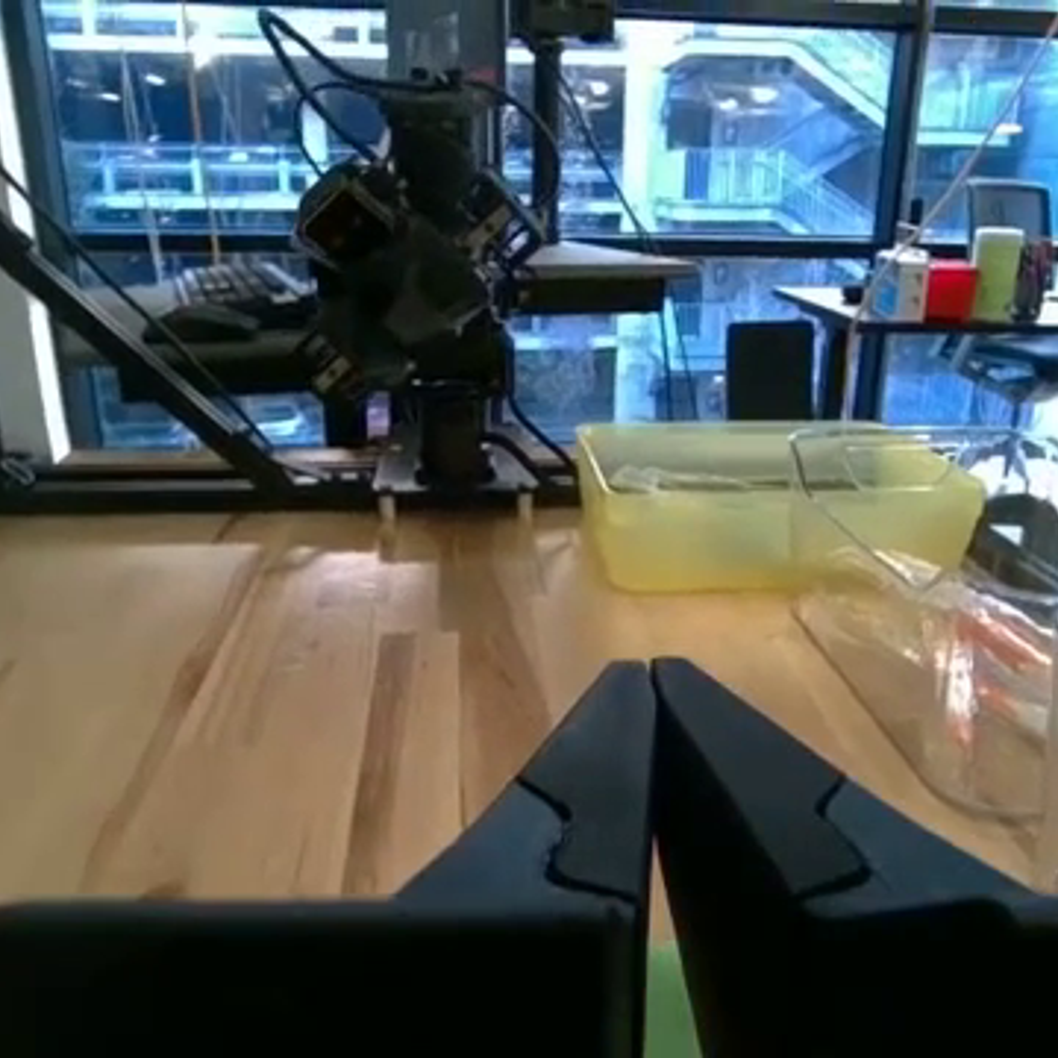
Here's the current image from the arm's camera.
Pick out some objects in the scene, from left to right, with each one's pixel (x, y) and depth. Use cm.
- clear plastic bag: [639, 477], 74.9 cm
- yellow plastic bin: [668, 506], 58.7 cm
- office chair: [768, 365], 341.6 cm
- cardboard box: [900, 295], 233.1 cm
- green object: [997, 251], 236.2 cm

